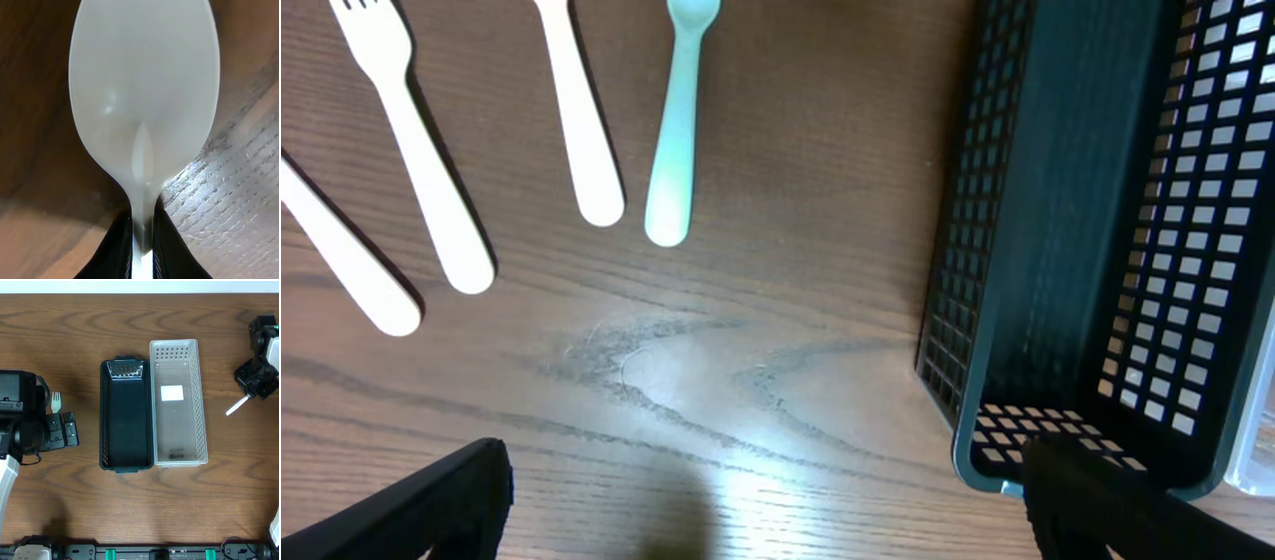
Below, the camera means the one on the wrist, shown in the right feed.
the black basket located at (1057, 234) L/R ... right
fingertips to the black basket located at (1057, 234) along approach axis ... 20cm
